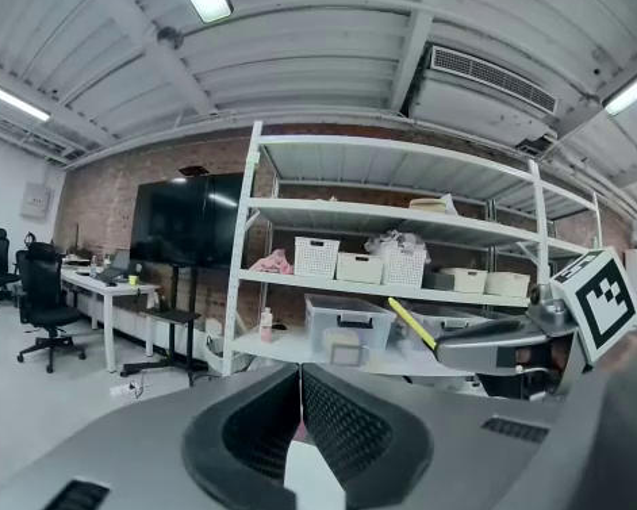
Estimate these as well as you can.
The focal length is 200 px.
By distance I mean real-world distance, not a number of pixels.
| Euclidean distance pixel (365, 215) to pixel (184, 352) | 7.0 feet. |
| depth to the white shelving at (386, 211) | 3.5 feet. |
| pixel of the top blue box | No top blue box in view. |
